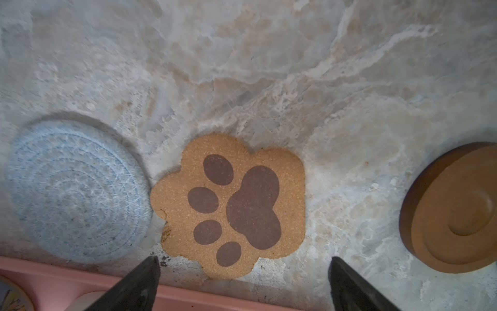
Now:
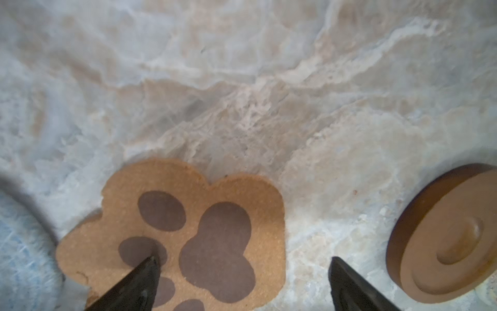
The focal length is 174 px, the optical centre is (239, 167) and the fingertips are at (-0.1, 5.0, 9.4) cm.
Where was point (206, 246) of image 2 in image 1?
[246, 199]
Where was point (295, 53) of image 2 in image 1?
[315, 56]
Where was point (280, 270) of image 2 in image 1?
[301, 226]
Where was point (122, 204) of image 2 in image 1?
[193, 163]
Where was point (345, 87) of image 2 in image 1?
[355, 79]
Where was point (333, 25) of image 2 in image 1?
[343, 35]
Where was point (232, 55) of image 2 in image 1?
[271, 60]
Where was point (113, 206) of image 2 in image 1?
[188, 163]
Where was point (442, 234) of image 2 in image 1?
[451, 204]
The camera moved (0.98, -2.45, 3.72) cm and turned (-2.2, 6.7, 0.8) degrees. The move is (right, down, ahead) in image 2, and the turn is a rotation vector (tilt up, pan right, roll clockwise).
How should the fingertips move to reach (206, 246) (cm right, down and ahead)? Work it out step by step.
Match in image 1: (246, 199)
Lens distortion: small
Corrected for the turn = (246, 199) rotated by (2.2, -6.7, -0.8) degrees = (226, 192)
Shift in y = 192 - 246 = -54 px
Pixels from centre = 192 - 167 = 25 px
Depth = (focal length · move down - pixels from centre · move ahead) / shift = (174 · (-2.45) - 25 · 3.72) / (-54) = (-426.3 - 93) / (-54) = -519.3 / (-54) = 9.6 cm
Right of the camera ≈ -1.8 cm
Down from the camera ≈ 4.1 cm
From the fingertips = (right, down, depth) - fingertips = (-1.8, 4.1, 9.6) - (-0.1, 5.0, 9.4) = (-1.7, -0.9, 0.2) cm
Between the fingers? maybe
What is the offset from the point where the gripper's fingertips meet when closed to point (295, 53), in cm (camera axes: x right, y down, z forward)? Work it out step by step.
Match in image 1: (315, 56)
Lens distortion: small
Corrected for the turn = (315, 56) rotated by (2.2, -6.7, -0.8) degrees = (292, 50)
Shift in x = 292 - 295 = -3 px, too small to triangulate
Depth by eye ≈ 8.3 cm
Right of the camera ≈ 2.7 cm
Down from the camera ≈ -5.1 cm
From the fingertips = (right, down, depth) - fingertips = (2.7, -5.1, 8.3) - (-0.1, 5.0, 9.4) = (2.8, -10.1, -1.1) cm
Between the fingers? no
